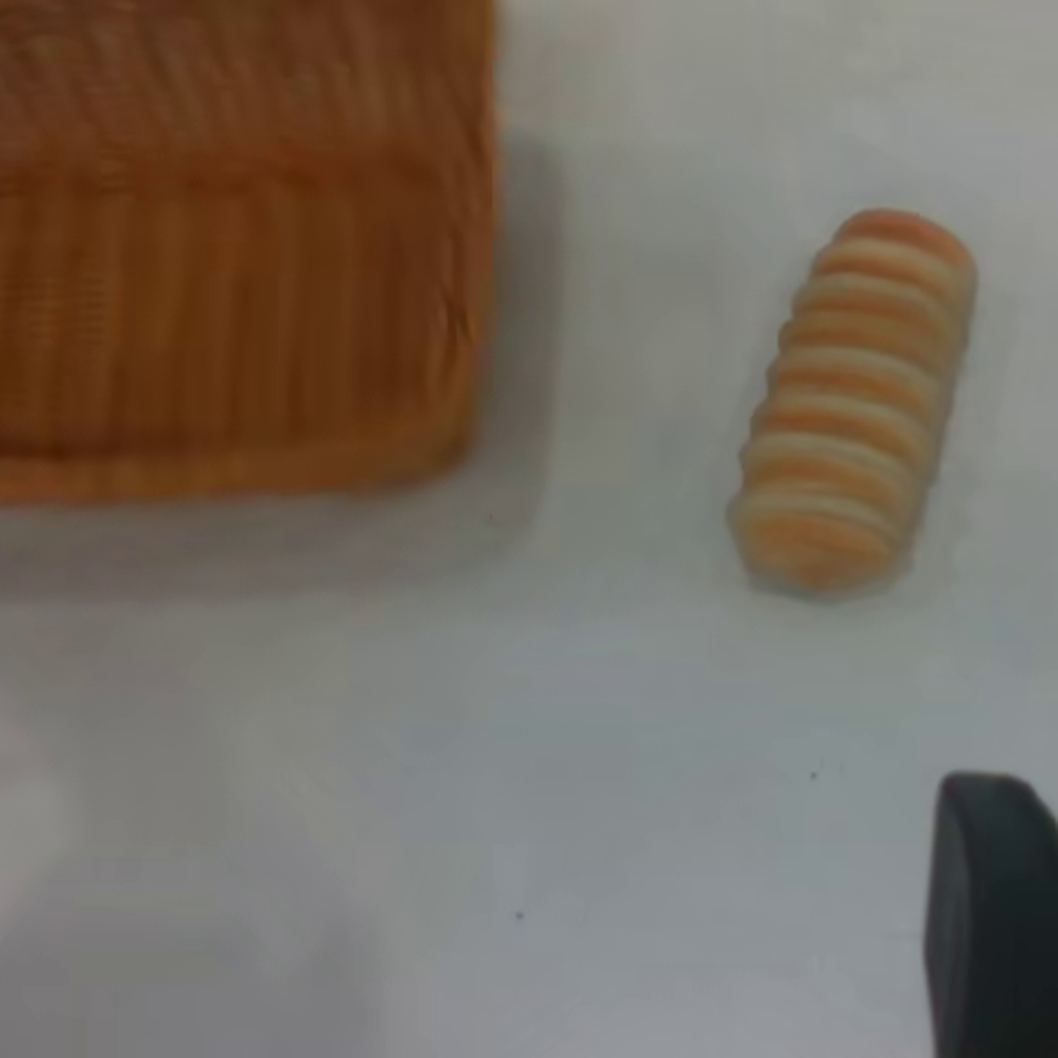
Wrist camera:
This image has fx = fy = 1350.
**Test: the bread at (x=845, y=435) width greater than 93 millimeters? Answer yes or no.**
no

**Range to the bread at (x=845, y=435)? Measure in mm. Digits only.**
446

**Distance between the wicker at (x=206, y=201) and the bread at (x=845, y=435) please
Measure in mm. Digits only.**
285

